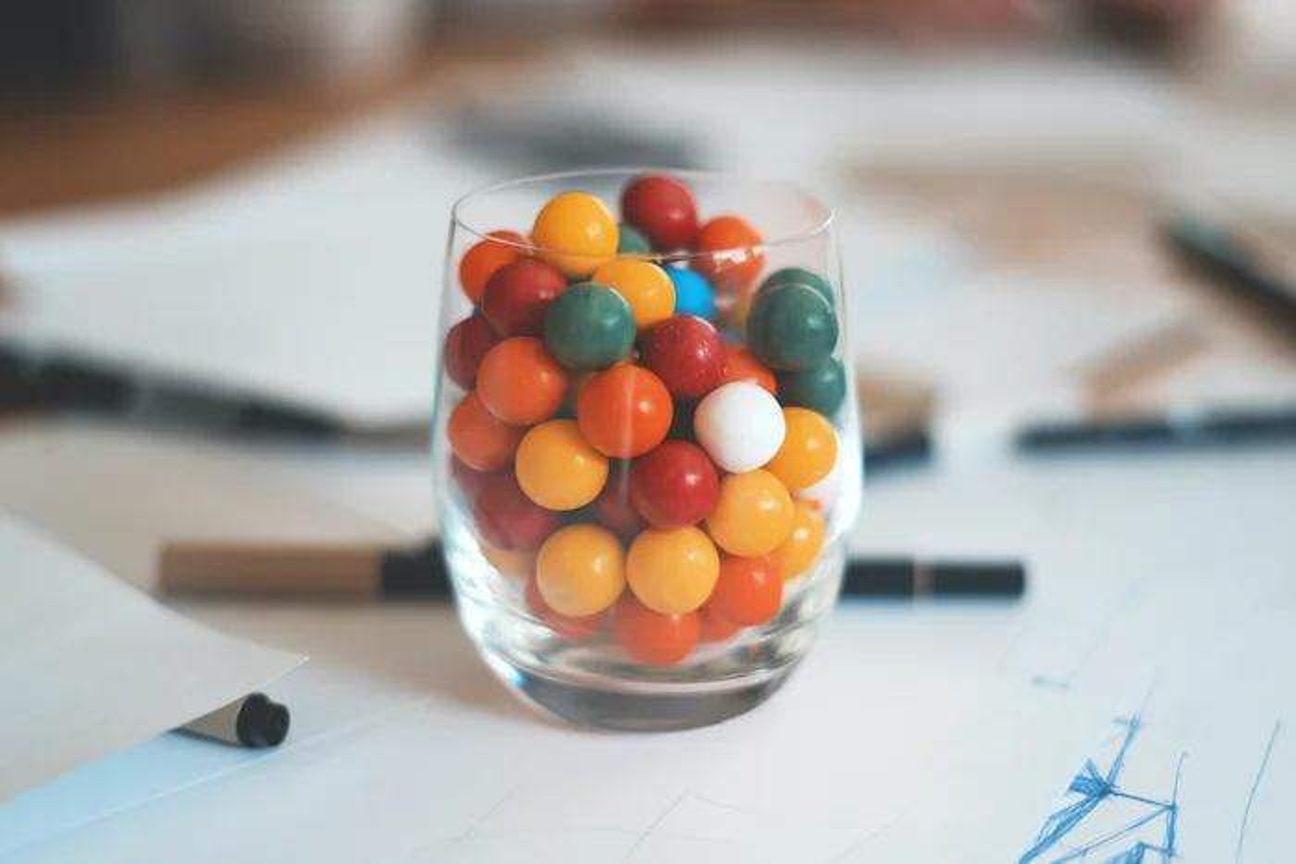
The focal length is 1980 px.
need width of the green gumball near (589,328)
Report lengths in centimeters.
1.6 cm

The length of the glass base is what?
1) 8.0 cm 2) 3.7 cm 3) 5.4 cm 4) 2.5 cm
3) 5.4 cm

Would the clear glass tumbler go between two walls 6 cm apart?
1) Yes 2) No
2) No

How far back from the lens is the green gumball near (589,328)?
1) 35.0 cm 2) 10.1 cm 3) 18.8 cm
1) 35.0 cm

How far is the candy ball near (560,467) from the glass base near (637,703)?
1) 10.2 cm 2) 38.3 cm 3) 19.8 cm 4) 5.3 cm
4) 5.3 cm

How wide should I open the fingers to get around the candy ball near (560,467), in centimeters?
1.6 cm

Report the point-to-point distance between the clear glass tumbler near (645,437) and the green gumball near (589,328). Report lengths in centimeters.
2.2 cm

